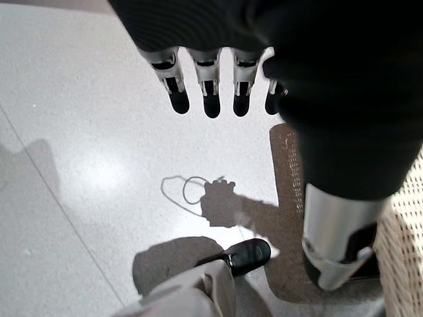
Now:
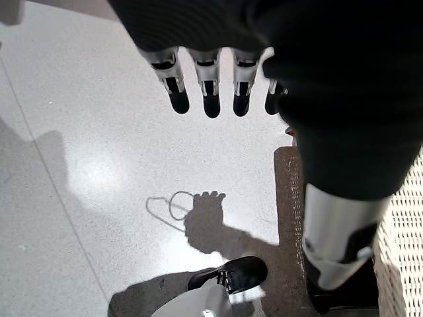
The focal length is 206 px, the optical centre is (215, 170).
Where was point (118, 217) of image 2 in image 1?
[117, 213]
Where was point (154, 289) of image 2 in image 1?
[160, 278]
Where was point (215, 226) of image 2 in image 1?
[215, 213]
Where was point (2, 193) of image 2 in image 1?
[0, 202]
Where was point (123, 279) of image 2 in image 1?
[129, 271]
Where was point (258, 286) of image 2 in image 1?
[263, 266]
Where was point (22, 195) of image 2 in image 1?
[20, 202]
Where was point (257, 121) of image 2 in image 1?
hidden
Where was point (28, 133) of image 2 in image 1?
[17, 139]
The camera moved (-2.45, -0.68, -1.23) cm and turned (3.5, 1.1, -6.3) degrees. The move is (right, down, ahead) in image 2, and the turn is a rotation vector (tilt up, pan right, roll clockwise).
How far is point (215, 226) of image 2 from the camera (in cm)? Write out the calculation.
Match in image 1: (215, 213)
Lens distortion: small
Without the rotation = (215, 213) rotated by (-3.5, -1.1, 6.3) degrees = (206, 226)
Shift in x = 206 - 215 = -9 px, too small to triangulate
Depth ~ 53.5 cm
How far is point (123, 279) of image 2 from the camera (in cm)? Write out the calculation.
Match in image 1: (129, 271)
Lens distortion: small
Without the rotation = (129, 271) rotated by (-3.5, -1.1, 6.3) degrees = (110, 277)
Shift in x = 110 - 123 = -13 px
Pixels from centre = 110 - 215 = -105 px
Depth = (focal length * move right - pixels from centre * move ahead) / shift = (206 * (-2.45) - (-105) * (-1.23)) / (-13) = (-504.7 - 129.15) / (-13) = -633.85 / (-13) = 48.8 cm
